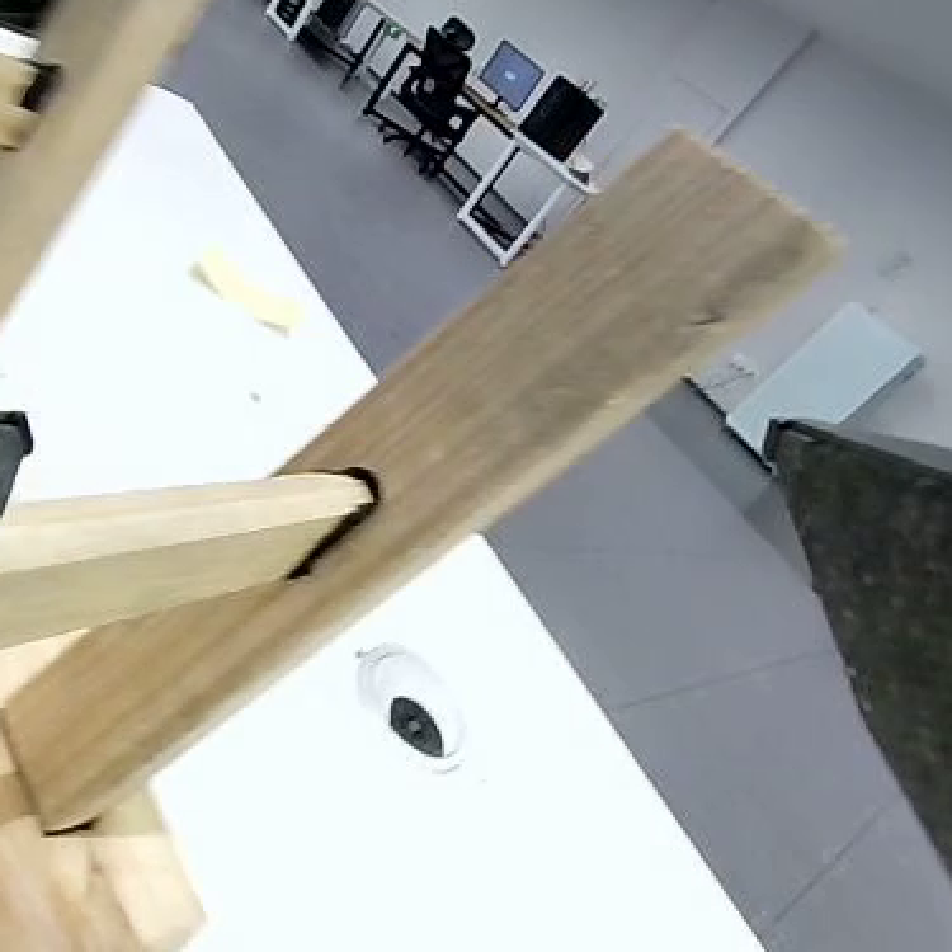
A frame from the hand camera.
The real-world distance between the small round white fitting seen at (407, 714) and the crossbar seen at (166, 529) is approximately 0.216 m.
From one end to the other, the small round white fitting is roughly 0.059 m.
Of the small round white fitting and the crossbar, the camera is farther from the small round white fitting.
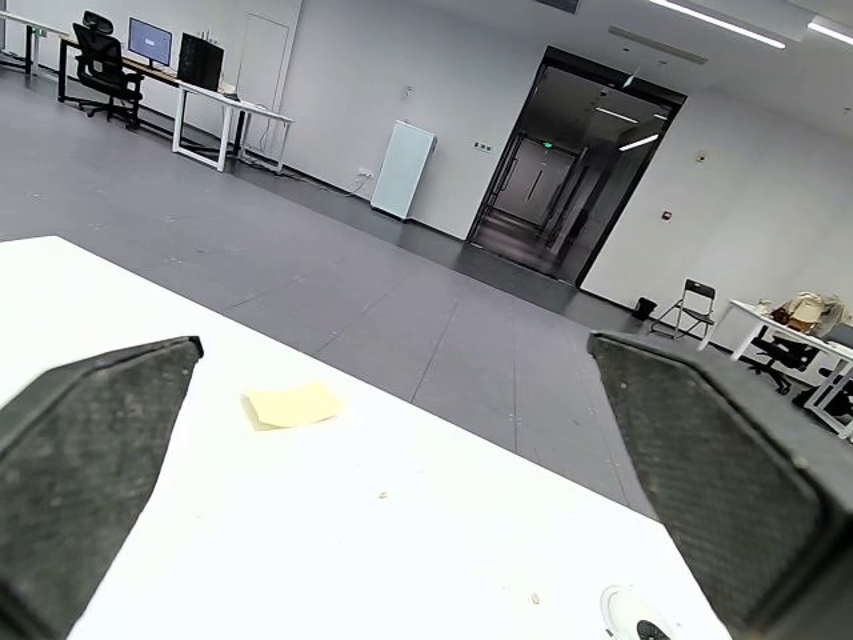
The real-world distance between the white table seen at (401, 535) and the yellow note seen at (295, 404) is approximately 0.156 m.
From one end to the other, the yellow note is roughly 0.088 m.
Of the yellow note and the white table, the camera is farther from the yellow note.
